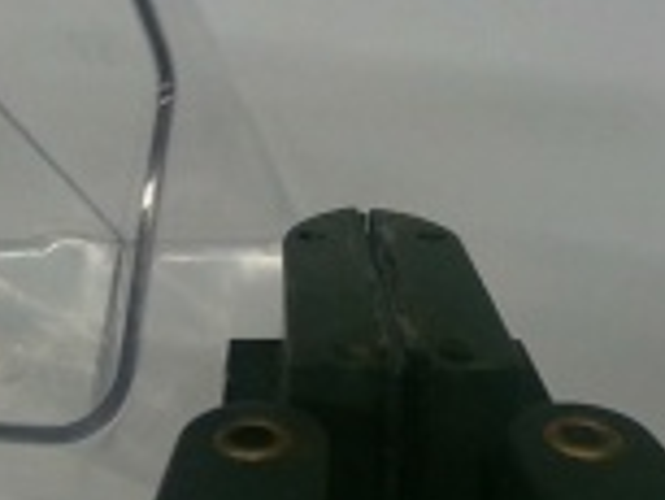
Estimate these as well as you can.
camera-to-spot at (593, 167) distance	192 mm
true distance the spot at (523, 128) to the spot at (593, 167)	16 mm
camera distance the spot at (519, 28) minus the spot at (458, 332)	123 mm
